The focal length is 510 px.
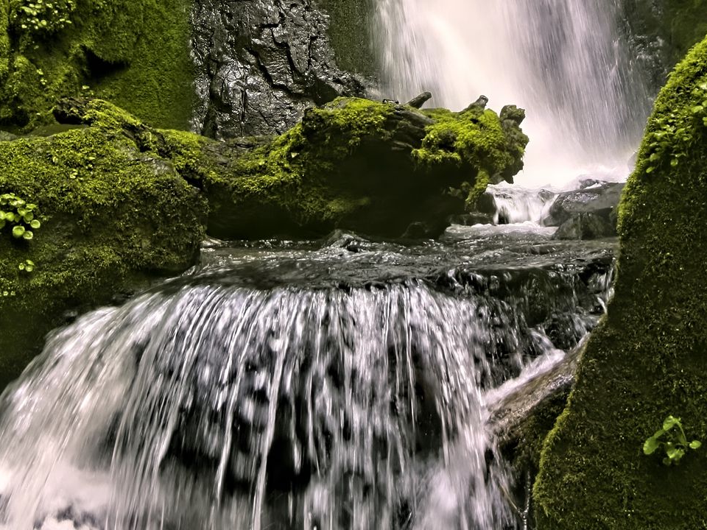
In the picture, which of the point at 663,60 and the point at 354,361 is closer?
the point at 354,361

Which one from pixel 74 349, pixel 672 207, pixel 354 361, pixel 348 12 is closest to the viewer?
pixel 672 207

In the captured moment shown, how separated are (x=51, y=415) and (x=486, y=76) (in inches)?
462

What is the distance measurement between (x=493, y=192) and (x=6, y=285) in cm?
762

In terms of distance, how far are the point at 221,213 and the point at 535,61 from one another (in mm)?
10955

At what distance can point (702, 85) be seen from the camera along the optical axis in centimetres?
198

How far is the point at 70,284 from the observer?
420 centimetres

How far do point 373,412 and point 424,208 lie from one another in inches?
138

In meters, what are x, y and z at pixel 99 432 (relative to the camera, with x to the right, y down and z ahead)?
(-1.63, 1.08, 3.44)

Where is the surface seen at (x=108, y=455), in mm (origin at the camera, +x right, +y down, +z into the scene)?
(-1546, 1208, 3372)

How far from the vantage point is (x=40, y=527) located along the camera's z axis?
3.21m

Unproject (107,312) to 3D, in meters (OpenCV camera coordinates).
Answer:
(-1.94, 0.38, 4.21)

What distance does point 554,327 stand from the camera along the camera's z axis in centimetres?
368

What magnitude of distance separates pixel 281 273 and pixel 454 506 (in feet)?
7.90

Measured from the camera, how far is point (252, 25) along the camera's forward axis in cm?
847

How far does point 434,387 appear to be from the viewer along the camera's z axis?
3179 mm

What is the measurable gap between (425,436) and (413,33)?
31.6 feet

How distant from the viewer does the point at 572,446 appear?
211 cm

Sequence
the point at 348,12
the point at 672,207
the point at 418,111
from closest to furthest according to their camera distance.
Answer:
the point at 672,207
the point at 418,111
the point at 348,12

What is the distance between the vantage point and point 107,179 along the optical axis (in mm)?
4485

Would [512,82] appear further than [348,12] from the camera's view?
Yes

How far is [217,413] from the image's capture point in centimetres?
328
